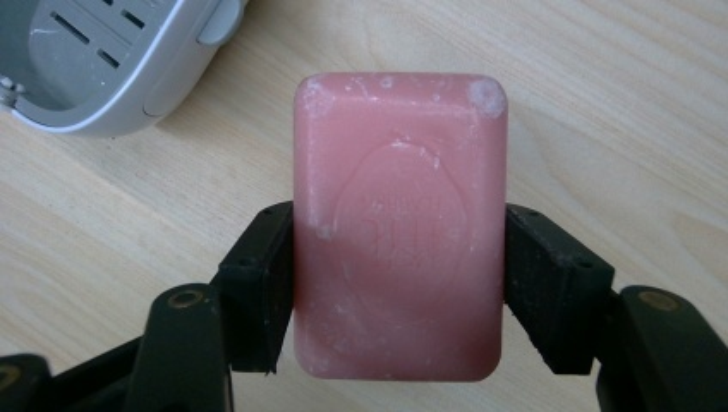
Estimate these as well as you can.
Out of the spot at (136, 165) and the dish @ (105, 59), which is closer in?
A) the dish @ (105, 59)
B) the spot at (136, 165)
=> A
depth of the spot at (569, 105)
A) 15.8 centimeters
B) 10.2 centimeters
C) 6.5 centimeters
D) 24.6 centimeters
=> A
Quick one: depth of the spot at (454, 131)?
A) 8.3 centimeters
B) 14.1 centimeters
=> A
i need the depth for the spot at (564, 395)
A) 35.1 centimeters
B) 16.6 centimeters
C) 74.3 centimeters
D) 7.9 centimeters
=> B
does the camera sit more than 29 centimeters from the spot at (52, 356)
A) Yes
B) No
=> B
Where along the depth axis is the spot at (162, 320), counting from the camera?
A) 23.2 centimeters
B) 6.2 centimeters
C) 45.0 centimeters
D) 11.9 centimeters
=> B
